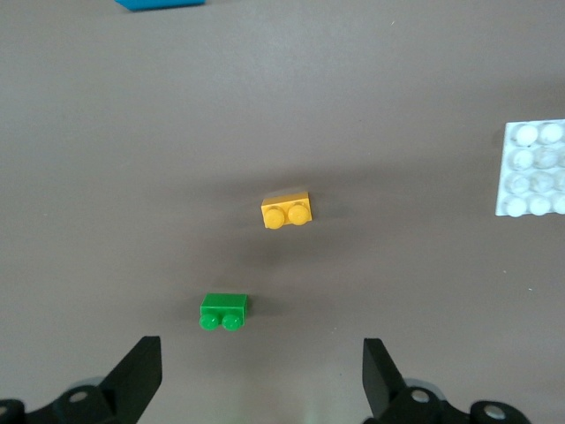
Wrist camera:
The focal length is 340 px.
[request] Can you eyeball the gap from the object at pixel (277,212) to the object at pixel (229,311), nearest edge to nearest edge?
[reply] 131 mm.
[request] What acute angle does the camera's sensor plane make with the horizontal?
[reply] 17 deg.
